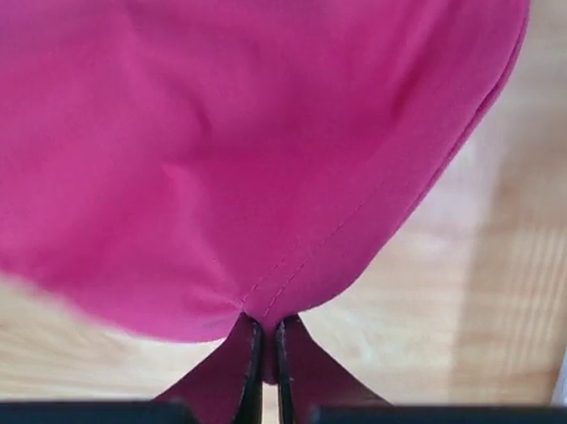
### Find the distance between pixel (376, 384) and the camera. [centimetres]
30.7 cm

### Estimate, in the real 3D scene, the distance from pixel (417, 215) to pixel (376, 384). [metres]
0.111 m

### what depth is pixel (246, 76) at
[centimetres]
24.6 cm

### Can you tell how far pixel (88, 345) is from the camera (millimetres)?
326 mm

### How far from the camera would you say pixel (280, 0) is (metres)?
0.237 m

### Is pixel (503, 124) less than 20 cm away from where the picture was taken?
Nope

